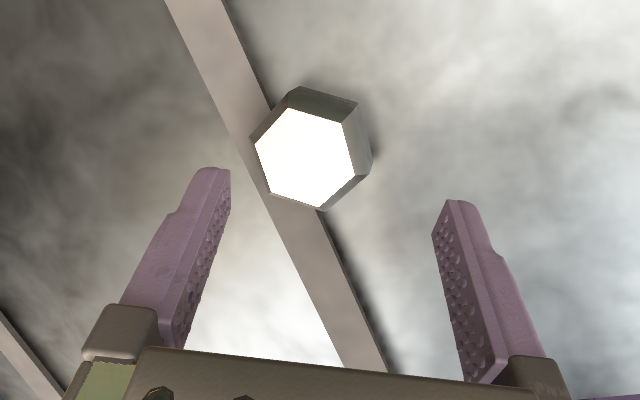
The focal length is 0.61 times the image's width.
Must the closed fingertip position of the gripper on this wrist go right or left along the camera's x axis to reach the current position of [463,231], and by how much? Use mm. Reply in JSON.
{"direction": "right", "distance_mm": 37}

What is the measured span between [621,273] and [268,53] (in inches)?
9.31

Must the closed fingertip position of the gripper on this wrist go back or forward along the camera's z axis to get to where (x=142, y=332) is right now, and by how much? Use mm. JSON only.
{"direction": "back", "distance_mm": 54}

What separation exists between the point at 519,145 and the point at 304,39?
128 mm

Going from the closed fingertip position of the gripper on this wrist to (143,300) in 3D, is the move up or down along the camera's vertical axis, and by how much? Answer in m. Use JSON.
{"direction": "down", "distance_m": 0.020}

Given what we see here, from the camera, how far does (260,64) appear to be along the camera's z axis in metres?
0.22

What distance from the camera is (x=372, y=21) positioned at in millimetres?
202

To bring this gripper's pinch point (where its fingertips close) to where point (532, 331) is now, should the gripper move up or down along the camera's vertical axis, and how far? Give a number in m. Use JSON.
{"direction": "down", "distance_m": 0.029}

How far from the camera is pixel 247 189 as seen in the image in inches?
10.16

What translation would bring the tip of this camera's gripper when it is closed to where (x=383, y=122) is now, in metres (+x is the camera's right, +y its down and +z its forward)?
(0.030, -0.045, 0.091)

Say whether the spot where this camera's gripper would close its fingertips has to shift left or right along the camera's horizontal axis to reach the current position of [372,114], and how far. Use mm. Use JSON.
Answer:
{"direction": "right", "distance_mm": 24}

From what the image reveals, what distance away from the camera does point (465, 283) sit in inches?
4.08

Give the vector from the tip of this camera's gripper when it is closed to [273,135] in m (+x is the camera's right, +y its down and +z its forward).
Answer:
(-0.030, -0.035, 0.076)

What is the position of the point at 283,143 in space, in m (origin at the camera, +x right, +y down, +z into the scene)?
(-0.019, -0.030, 0.207)

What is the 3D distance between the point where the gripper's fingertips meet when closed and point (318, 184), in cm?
8.3

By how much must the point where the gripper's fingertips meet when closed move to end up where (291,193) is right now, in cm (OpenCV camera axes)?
(-2.1, -0.5, 8.8)

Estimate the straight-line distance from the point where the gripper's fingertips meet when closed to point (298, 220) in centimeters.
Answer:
11.9

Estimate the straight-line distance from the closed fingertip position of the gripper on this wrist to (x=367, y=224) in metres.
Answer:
0.12

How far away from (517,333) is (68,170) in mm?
304

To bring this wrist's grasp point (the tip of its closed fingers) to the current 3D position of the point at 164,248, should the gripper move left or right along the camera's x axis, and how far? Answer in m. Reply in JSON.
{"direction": "left", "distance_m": 0.043}
